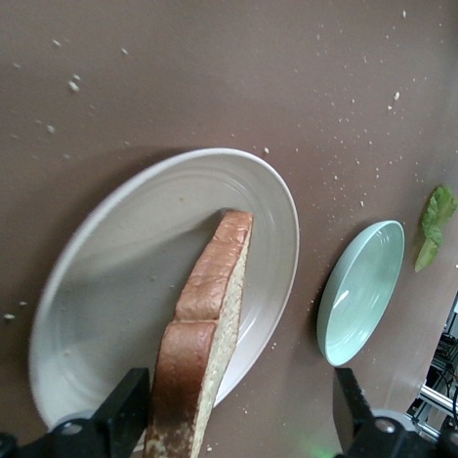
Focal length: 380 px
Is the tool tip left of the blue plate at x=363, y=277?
Yes.
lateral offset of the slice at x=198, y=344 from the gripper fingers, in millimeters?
Probably 16 mm to the left.
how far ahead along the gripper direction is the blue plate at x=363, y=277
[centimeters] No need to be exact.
Roughly 35 cm.
